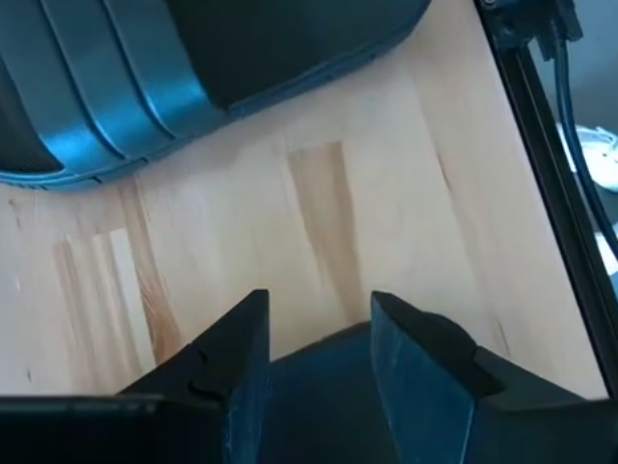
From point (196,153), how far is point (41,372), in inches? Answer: 5.7 inches
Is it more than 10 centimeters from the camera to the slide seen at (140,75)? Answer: yes
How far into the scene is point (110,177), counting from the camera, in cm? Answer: 22.2 centimeters
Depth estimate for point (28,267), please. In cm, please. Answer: 22.5 centimeters
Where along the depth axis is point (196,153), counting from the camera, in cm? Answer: 24.3 centimeters
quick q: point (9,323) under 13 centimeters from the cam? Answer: no
